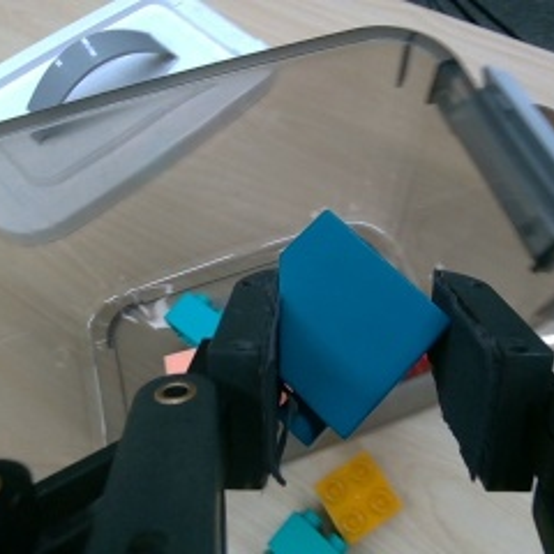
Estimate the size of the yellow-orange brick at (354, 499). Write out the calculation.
Real size ≈ 3.2 cm
Edge pixels: (331, 515), (387, 478)
Apparent size = √((387 − 331)² + (515 − 478)²) = 67 px
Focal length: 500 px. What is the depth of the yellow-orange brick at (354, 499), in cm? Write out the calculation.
Depth = focal length × real size ÷ apparent size = 500 × 3.2 ÷ 67 = 23.9 cm
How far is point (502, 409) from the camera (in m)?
0.07
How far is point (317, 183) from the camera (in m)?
0.30
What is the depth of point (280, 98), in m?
0.24
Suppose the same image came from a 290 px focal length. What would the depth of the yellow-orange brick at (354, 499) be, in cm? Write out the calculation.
Depth = focal length × real size ÷ apparent size = 290 × 3.2 ÷ 67 = 13.9 cm
